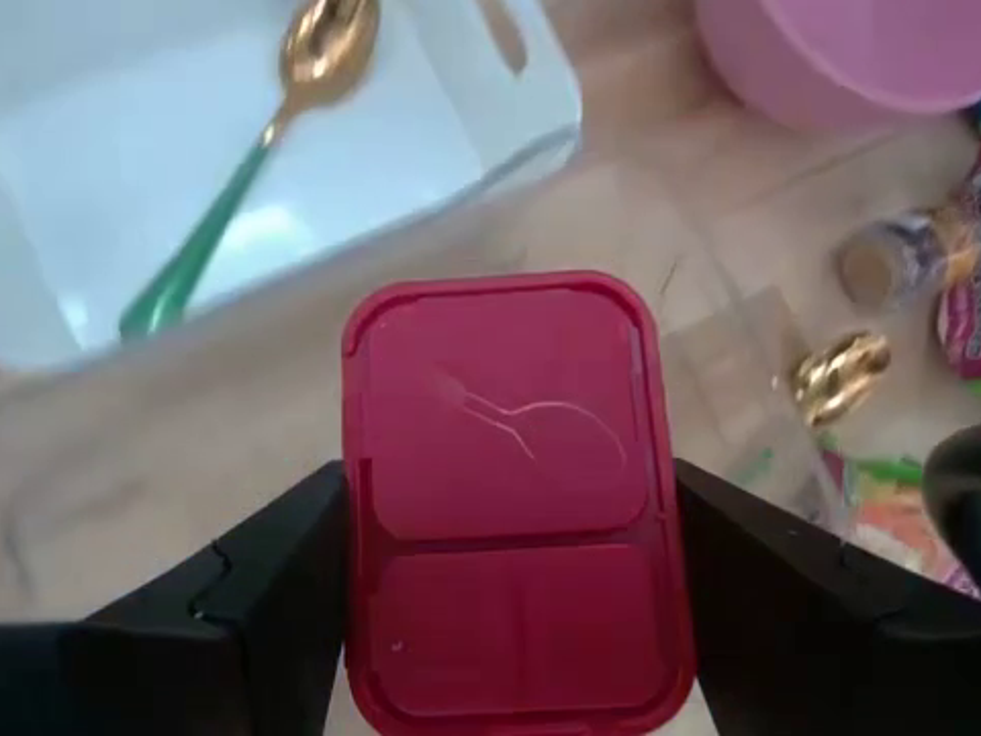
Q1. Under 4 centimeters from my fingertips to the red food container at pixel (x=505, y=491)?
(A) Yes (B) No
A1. A

